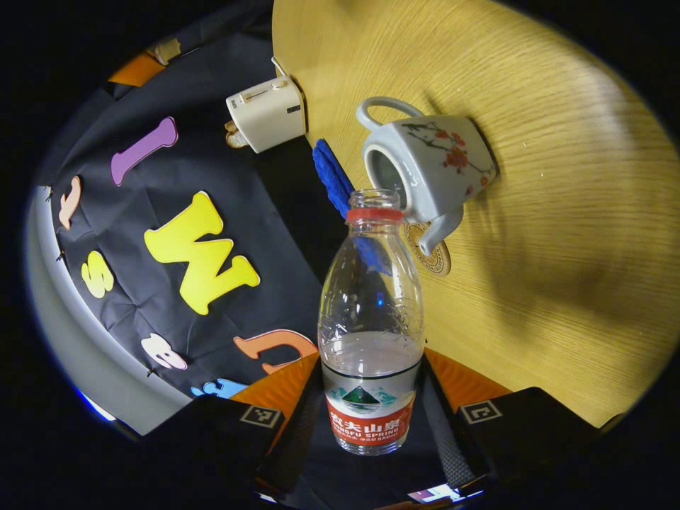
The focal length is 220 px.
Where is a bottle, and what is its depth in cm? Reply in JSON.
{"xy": [372, 314], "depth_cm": 9.4}
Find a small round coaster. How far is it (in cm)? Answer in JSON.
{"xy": [441, 271], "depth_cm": 31.7}
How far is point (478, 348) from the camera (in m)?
0.345
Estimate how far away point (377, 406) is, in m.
0.088
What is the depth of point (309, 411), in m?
0.078
